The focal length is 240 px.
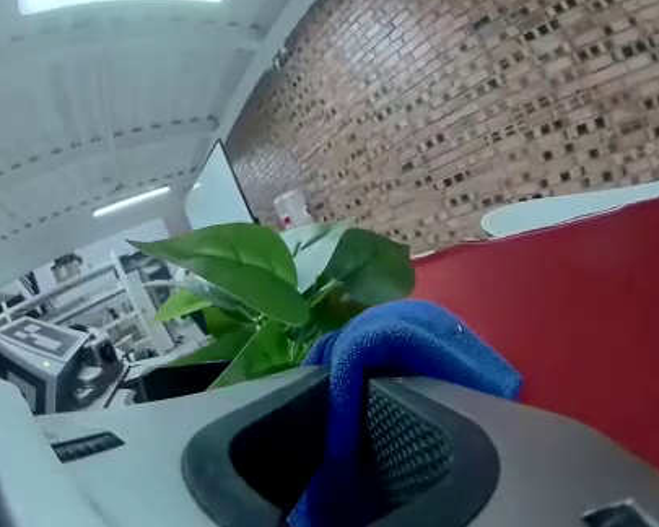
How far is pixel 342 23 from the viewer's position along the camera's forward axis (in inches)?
66.78

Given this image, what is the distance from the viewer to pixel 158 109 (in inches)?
124.68

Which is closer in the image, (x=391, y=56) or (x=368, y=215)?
(x=391, y=56)

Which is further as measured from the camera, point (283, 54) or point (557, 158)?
point (283, 54)

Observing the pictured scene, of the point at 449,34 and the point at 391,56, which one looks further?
the point at 391,56

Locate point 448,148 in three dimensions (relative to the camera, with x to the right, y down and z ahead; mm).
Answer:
(905, -876, 1634)

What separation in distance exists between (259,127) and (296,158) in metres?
0.924

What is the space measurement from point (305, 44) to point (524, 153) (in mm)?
2409

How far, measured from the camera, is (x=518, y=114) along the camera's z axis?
1.188 meters

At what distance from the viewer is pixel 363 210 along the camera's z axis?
98.90 inches

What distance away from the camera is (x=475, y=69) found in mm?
1226

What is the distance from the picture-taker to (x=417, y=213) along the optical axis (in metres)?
2.077

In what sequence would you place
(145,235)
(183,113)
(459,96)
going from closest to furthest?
1. (459,96)
2. (183,113)
3. (145,235)

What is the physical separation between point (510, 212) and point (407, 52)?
1463mm

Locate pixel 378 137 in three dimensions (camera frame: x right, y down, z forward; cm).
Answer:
(43.1, -113.7, 201.7)

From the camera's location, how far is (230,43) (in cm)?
229.2

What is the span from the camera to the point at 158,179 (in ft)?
17.521

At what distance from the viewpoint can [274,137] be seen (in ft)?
10.028

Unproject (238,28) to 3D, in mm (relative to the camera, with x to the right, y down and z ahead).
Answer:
(-1230, -2973, 2286)

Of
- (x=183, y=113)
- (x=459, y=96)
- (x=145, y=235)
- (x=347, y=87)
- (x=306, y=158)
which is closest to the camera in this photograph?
(x=459, y=96)

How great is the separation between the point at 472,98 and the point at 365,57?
3.394 ft

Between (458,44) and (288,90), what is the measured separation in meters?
1.970

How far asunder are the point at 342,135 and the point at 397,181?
76.7 cm
